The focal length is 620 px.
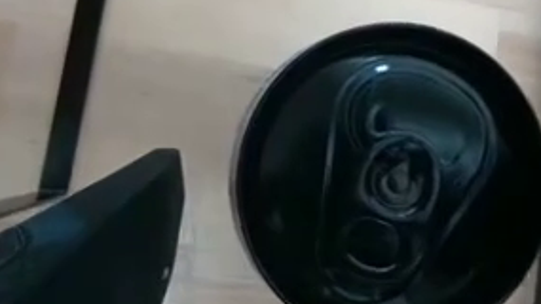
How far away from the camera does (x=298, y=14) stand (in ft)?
0.848

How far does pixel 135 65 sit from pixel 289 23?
6.5cm

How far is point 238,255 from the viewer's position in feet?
0.852

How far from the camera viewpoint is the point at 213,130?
10.17 inches

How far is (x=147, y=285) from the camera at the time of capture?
0.095 metres

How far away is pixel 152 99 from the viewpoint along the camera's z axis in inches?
10.15

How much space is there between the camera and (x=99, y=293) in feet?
0.266

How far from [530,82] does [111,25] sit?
0.181 m

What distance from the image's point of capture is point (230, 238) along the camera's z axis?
25.9cm

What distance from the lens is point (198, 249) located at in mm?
259

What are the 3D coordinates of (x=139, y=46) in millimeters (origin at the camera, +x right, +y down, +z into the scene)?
(-53, -44, 258)

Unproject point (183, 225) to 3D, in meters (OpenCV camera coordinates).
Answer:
(-0.034, 0.029, 0.259)

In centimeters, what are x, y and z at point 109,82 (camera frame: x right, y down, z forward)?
(-6.5, -2.9, 25.8)

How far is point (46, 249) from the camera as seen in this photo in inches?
2.91

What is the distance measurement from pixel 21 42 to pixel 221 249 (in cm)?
11.6

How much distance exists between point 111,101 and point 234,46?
54 mm
